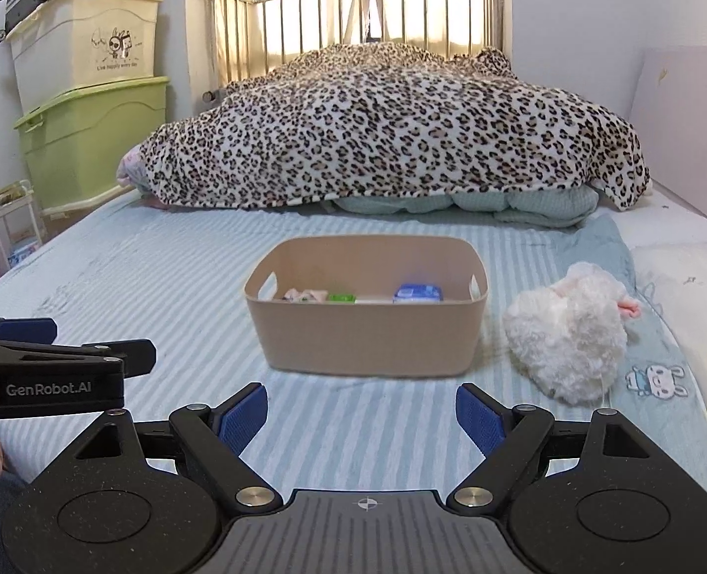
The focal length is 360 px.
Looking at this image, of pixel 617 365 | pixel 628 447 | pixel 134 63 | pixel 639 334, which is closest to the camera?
pixel 628 447

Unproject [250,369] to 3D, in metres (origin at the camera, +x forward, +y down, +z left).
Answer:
(0.477, 0.110, 0.140)

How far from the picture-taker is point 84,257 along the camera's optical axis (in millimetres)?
808

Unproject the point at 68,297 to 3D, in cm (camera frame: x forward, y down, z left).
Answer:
(64.3, 1.4, 63.6)

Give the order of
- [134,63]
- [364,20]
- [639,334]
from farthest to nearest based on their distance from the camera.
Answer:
[364,20]
[134,63]
[639,334]

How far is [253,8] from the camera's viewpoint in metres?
1.76

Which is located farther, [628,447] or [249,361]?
[249,361]

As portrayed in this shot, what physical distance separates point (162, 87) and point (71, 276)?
1165 mm

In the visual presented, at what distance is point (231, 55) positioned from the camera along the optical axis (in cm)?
171.0

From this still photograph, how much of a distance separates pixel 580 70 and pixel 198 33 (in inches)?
69.34

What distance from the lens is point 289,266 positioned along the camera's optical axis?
0.59m

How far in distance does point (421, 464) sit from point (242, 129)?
3.126 feet

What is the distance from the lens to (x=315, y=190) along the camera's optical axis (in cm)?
91.9

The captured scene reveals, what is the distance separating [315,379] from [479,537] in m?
0.43

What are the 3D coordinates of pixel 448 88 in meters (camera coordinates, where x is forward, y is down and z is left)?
(0.806, -0.497, -0.230)

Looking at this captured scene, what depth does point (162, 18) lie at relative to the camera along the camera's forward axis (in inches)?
50.18

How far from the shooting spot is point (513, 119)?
28.86 inches

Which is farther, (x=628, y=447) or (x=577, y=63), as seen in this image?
(x=577, y=63)

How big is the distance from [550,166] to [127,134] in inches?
60.79

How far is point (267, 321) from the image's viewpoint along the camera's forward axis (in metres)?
0.43

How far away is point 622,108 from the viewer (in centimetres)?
110.4

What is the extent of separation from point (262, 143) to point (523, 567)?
1.01 meters

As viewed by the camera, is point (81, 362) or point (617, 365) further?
point (617, 365)
